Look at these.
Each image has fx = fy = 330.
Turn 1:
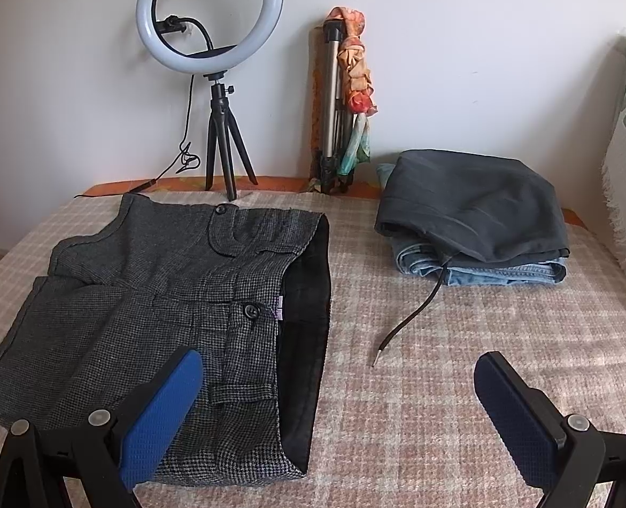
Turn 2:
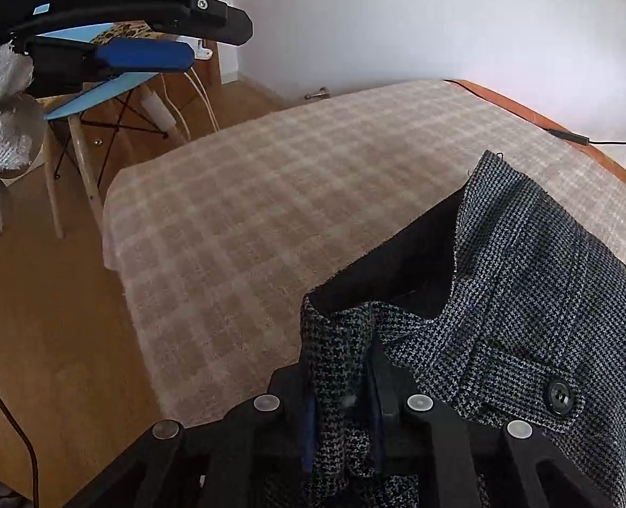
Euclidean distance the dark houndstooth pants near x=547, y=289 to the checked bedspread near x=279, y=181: 22.3 centimeters
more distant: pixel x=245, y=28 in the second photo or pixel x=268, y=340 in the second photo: pixel x=268, y=340 in the second photo
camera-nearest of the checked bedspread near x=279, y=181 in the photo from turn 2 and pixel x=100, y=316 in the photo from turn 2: the checked bedspread near x=279, y=181 in the photo from turn 2
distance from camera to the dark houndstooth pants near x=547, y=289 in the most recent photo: 13.4 centimeters
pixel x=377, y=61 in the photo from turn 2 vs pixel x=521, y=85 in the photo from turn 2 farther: pixel x=377, y=61 in the photo from turn 2
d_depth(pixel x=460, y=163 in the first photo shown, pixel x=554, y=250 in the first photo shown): 17.3 centimeters
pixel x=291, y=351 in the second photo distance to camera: 17.5 centimeters
